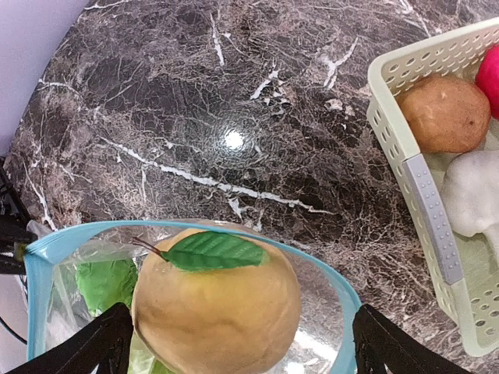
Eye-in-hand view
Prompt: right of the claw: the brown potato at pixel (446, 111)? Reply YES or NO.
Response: YES.

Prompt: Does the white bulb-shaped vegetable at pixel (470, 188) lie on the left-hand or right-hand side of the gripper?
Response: Looks like right.

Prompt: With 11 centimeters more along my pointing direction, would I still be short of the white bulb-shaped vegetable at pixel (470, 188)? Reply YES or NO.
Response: NO.

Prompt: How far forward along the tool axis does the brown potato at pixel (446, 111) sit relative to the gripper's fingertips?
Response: 95 millimeters from the fingertips.

